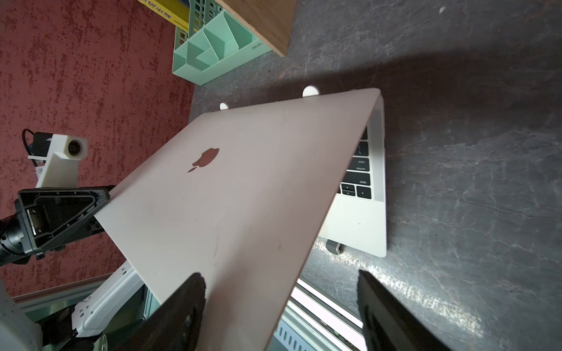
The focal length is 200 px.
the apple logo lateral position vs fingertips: 0.082 metres left
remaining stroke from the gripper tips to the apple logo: 0.147 metres
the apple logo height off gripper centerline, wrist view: 0.002 metres up
